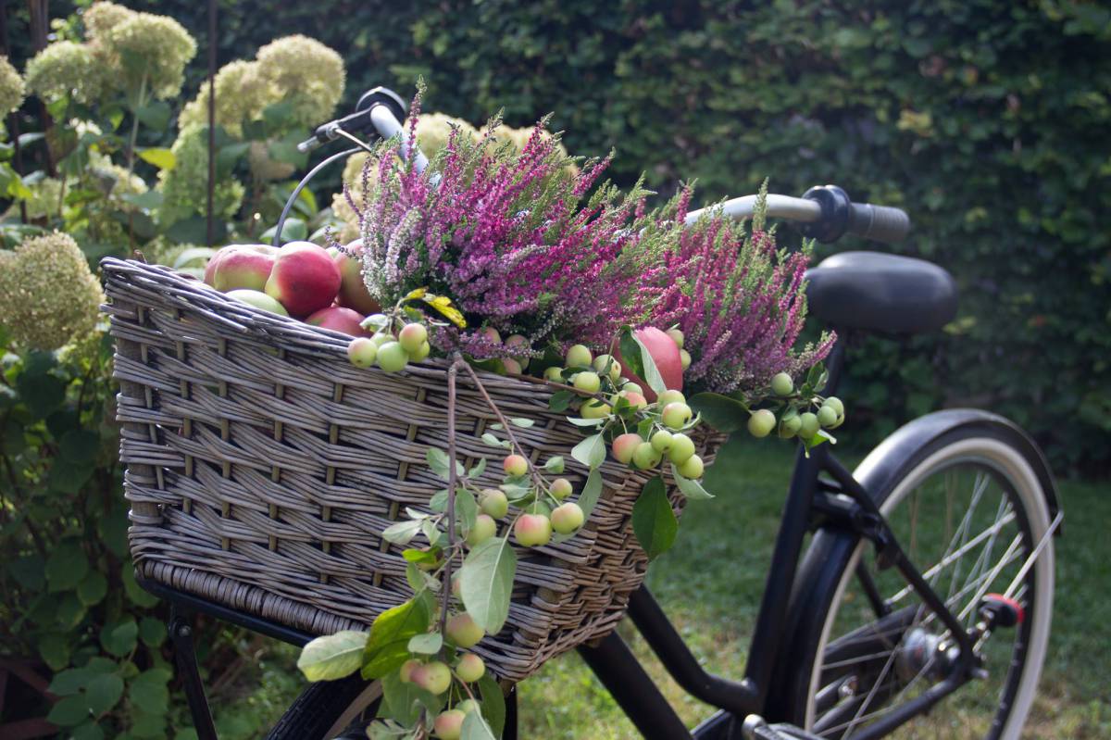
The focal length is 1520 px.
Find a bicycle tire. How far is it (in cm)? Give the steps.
Pixel: (850, 551)
Opposite edges: (783, 718), (1043, 460)
Span in pixels = sqrt((1043 - 783)^2 + (718 - 460)^2) = 366 px
Real span ≈ 50.5 cm
Distance = focal length * real span / span in pixels = 1520 * 50.5 / 366 = 209.7 cm
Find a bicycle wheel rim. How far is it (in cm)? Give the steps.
Pixel: (1035, 578)
Opposite edges: (929, 735), (1006, 445)
Span in pixels = sqrt((1006 - 929)^2 + (735 - 445)^2) = 300 px
Real span ≈ 45.0 cm
Distance = focal length * real span / span in pixels = 1520 * 45.0 / 300 = 228.0 cm
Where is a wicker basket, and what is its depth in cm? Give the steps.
Pixel: (328, 472)
Opposite edges: (118, 379), (630, 593)
Span in pixels = sqrt((630 - 118)^2 + (593 - 379)^2) = 555 px
Real span ≈ 49.2 cm
Distance = focal length * real span / span in pixels = 1520 * 49.2 / 555 = 134.7 cm
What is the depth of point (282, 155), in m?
2.085
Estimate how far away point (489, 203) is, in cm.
130.7
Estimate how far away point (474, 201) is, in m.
1.312
